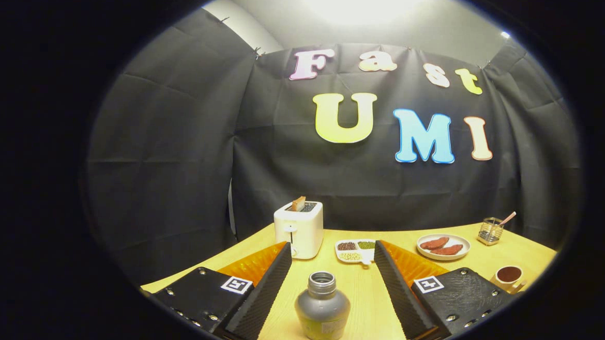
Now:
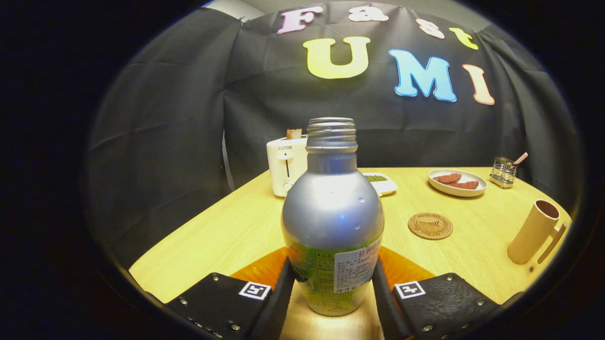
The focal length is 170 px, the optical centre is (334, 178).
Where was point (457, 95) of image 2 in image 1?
[455, 155]
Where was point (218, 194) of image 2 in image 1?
[221, 238]
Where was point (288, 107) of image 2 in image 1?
[294, 168]
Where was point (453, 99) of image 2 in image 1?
[451, 160]
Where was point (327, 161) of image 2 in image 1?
[324, 292]
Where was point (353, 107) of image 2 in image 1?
[355, 173]
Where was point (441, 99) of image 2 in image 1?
[439, 162]
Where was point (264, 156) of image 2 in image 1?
[267, 209]
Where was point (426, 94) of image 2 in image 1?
[425, 158]
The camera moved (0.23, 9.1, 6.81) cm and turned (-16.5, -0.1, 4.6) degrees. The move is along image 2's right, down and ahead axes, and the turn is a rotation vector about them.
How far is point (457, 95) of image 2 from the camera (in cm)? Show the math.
In image 1: (455, 155)
Lens distortion: too large to triangulate
Estimated depth ~ 58.9 cm
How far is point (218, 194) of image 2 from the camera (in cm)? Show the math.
In image 1: (221, 238)
Lens distortion: too large to triangulate
Estimated depth ~ 71.6 cm
